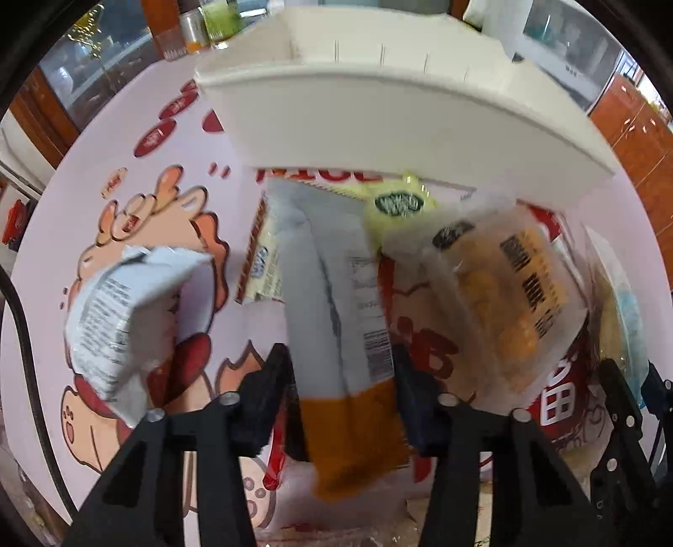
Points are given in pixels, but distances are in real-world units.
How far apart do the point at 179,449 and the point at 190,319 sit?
92 millimetres

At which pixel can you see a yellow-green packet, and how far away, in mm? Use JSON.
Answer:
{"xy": [398, 206], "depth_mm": 137}

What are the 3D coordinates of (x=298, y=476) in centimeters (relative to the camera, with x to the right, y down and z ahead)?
(-1.9, 10.3, 11.0)

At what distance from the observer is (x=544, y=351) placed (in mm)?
95

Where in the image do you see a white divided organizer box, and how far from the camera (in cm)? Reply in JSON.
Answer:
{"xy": [379, 114], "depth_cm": 10.9}

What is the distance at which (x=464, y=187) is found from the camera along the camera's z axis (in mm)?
155

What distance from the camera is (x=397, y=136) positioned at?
0.12 m

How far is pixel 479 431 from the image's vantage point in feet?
0.20

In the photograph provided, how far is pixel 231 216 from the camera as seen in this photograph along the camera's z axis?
16.2 centimetres

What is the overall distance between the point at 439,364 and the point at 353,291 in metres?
0.07

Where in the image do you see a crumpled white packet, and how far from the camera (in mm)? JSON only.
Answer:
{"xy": [122, 320], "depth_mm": 82}

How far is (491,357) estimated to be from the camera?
97 mm

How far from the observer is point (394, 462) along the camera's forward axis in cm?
9.8

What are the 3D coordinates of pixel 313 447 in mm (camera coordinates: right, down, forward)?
(-8, 63, 87)

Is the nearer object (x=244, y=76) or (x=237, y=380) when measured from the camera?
(x=244, y=76)

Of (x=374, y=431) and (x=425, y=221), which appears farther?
(x=425, y=221)

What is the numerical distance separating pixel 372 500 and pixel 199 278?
0.546 feet

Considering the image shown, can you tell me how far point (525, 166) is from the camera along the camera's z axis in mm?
118

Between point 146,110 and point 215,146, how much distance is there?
21.0 centimetres

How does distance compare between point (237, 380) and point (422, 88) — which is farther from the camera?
point (237, 380)
